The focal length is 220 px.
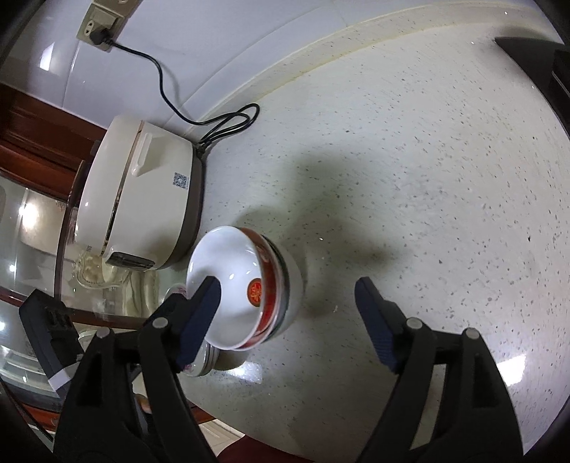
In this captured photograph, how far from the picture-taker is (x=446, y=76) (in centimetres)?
16.6

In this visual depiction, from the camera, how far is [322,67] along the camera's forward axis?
0.288 m

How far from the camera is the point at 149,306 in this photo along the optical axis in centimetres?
115.7

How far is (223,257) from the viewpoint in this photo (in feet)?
0.667

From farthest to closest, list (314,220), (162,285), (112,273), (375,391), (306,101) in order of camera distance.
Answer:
(112,273) > (162,285) > (306,101) > (314,220) > (375,391)

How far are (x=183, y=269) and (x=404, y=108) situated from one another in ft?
1.376

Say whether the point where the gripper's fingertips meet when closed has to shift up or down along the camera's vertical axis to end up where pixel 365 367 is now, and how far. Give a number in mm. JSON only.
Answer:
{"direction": "down", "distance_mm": 93}

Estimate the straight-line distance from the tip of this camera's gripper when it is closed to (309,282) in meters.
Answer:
0.094

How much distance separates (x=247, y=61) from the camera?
11.31 inches

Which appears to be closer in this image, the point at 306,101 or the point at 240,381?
the point at 240,381

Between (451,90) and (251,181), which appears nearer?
(451,90)

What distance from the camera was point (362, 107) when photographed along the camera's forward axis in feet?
0.753

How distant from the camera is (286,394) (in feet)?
0.634

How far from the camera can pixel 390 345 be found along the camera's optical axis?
6.7 cm

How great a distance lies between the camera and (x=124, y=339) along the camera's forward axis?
2.46 inches

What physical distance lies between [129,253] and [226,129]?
27.6 centimetres

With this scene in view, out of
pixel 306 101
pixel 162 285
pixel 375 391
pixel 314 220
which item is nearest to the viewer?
pixel 375 391

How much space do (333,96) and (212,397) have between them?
1.597 feet

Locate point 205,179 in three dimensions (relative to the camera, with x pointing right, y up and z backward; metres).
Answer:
(-0.156, 0.090, -0.394)

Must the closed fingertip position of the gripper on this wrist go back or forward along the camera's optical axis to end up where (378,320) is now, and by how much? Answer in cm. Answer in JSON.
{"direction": "back", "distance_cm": 4.8}

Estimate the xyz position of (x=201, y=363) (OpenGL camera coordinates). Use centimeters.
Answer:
(-11.0, -17.8, -22.5)

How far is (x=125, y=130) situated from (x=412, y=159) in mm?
398

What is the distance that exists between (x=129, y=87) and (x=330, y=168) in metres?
0.420

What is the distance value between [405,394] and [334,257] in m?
0.169

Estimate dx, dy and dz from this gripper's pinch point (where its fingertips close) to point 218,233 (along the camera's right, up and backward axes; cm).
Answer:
(-6.0, 3.0, -5.5)

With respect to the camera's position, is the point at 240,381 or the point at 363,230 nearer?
the point at 363,230

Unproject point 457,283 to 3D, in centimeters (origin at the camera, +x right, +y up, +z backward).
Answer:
(14.1, -4.7, -13.4)
